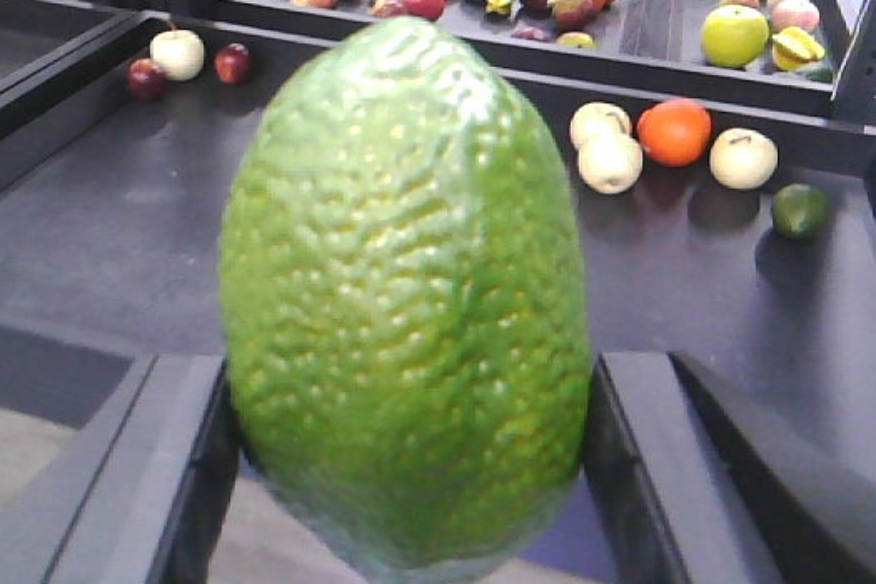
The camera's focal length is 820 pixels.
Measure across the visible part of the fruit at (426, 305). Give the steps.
Actual span ≈ 5.3 cm
Edges: (222, 320), (585, 295)
Apparent span = sqrt((585 - 222)^2 + (320 - 295)^2) = 364 px
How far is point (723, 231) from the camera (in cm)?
104.6
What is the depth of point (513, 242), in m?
0.110
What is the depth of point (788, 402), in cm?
79.7
